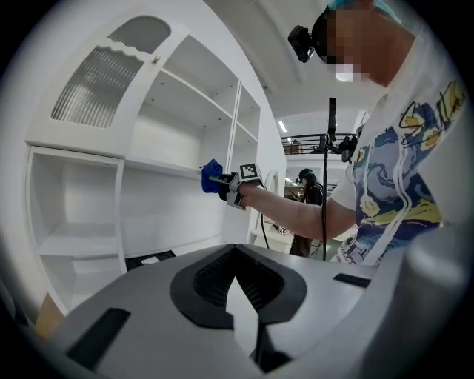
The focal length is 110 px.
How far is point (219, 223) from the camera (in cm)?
84.0
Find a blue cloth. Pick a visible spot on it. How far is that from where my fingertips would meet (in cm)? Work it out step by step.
Where the fingertips would meet: pixel (243, 241), depth ≈ 11.0 cm
Blue cloth: pixel (212, 169), depth ≈ 39.5 cm
Ahead = object depth - fingertip depth = 39.5 - 11.0 = 28.5 cm
Right of the fingertips ≈ -8.9 cm
Down from the fingertips ≈ -12.8 cm
Total distance = sqrt(ahead^2 + right^2 + down^2) = sqrt(28.5^2 + (-8.9)^2 + (-12.8)^2) = 32.5 cm
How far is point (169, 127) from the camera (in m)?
0.494
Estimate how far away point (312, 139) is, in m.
4.204
